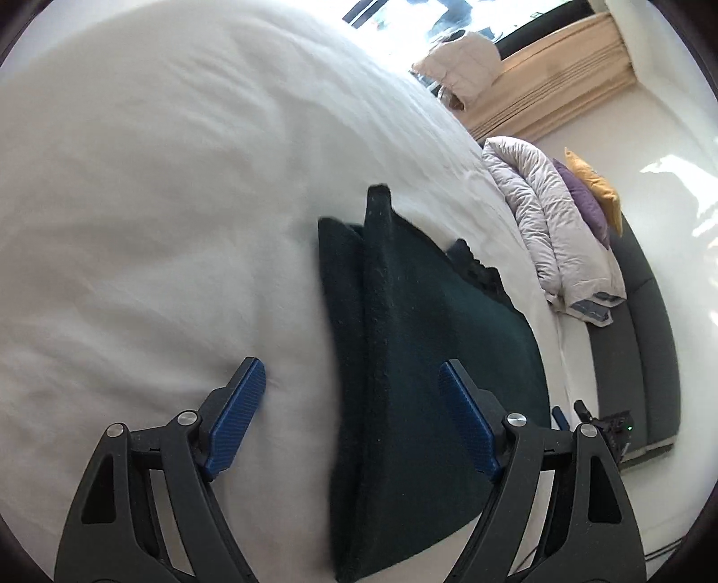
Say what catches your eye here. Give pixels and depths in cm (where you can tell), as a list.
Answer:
- rolled grey-white duvet (552, 224): 97.6 cm
- white bed (157, 202): 13.5 cm
- dark green knitted garment (418, 359)
- dark headboard (642, 314)

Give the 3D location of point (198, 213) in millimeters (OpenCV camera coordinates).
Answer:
(-97, -49, 155)

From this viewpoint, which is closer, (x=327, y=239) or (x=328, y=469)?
(x=328, y=469)

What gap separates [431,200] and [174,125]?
0.376 metres

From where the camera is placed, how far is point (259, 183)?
200 millimetres

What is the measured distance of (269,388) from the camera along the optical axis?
0.146m

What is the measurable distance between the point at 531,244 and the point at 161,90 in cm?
131.1

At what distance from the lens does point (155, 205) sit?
0.438 feet

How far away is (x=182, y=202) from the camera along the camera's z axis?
0.485 feet

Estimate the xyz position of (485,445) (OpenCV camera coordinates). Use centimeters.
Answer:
(4.0, 4.6, 6.7)

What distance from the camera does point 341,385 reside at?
176 mm

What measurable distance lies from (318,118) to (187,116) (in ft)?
0.566

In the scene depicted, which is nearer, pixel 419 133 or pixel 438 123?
pixel 419 133

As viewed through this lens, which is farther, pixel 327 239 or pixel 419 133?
pixel 419 133

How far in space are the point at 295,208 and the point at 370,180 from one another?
0.439 feet

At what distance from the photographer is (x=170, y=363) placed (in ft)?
0.379

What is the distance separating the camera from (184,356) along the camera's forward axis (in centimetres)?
12.2

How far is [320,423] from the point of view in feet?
0.511
